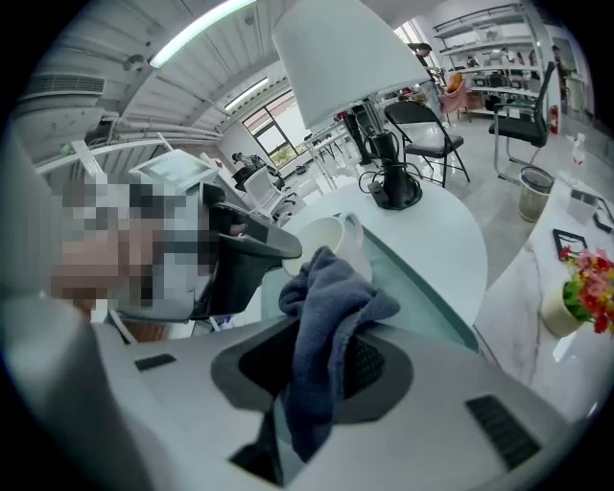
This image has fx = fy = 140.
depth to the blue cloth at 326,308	8.0 cm
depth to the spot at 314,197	231.2 cm
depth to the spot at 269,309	25.4 cm
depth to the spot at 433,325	11.2 cm
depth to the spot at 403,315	13.7 cm
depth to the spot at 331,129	205.4 cm
